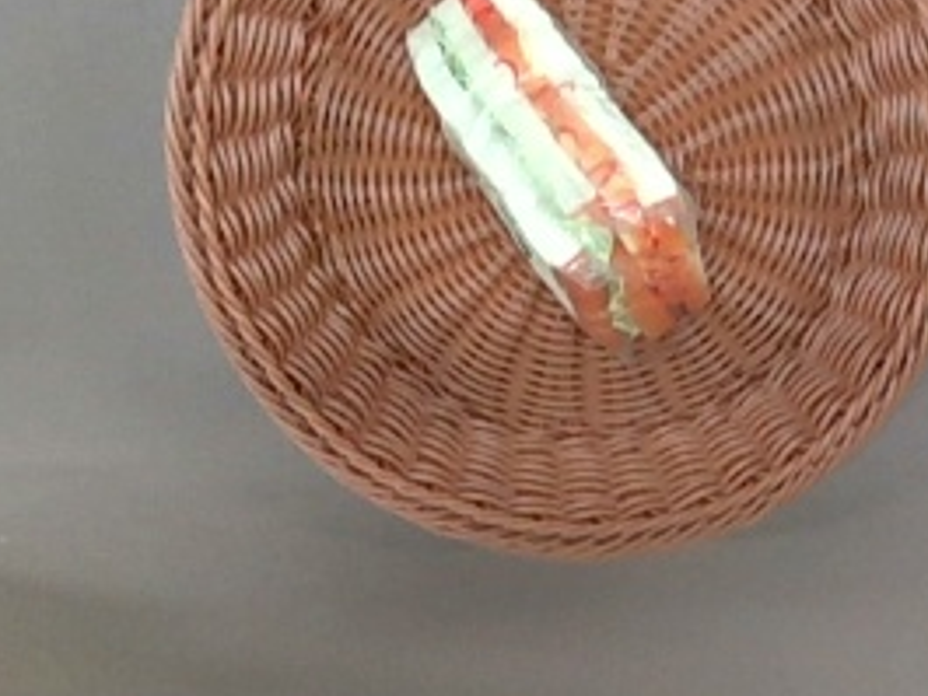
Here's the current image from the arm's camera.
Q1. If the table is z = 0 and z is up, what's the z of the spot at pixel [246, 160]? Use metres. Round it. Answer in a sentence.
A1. Its height is 0.04 m.

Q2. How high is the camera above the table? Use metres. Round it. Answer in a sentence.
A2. The camera is at 0.55 m.

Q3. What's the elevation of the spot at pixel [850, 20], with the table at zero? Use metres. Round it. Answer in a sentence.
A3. It's 0.02 m up.

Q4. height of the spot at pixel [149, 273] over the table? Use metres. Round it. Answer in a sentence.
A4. Its height is 0.00 m.

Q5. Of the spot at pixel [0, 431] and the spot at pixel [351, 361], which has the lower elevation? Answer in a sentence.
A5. It's the spot at pixel [0, 431].

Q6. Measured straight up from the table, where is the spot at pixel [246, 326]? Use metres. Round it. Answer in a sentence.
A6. Its height is 0.06 m.

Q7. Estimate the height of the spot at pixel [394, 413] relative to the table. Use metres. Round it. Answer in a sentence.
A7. Its height is 0.03 m.

